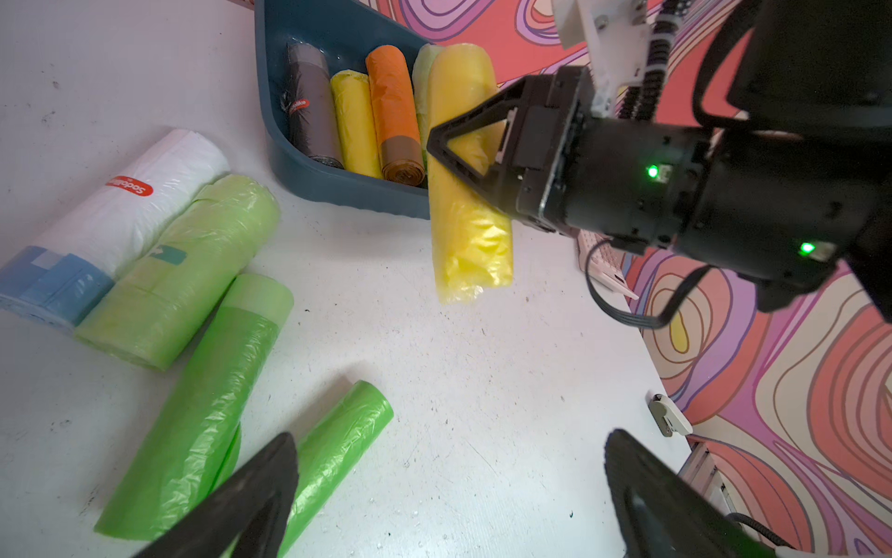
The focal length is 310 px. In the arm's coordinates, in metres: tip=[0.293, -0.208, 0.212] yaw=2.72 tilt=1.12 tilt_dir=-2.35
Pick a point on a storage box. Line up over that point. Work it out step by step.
Storage box: pixel (338, 189)
Where the gripper would land: (293, 462)
Gap right in the image ≈ -0.022 m, ignoring height (the point only appears right of the landing spot because of the viewpoint)
Gap up in the image ≈ 0.205 m
Image right, in the arm's axes = (cos(yaw), sin(yaw)) = (cos(2.72), sin(2.72)) = (-0.912, 0.409)
Image up, in the arm's axes = (-sin(yaw), cos(yaw)) = (-0.409, -0.912)
Move = gap right × image right + gap up × image up = -0.022 × (-0.912, 0.409) + 0.205 × (-0.409, -0.912) = (-0.064, -0.196) m
New position = tip + move = (0.293, -0.208) + (-0.064, -0.196) = (0.229, -0.404) m
Length of the move = √((-0.064)² + (-0.196)²) = 0.206 m
Lined up before moving (within 0.02 m)? 0.206 ≥ 0.02, so no
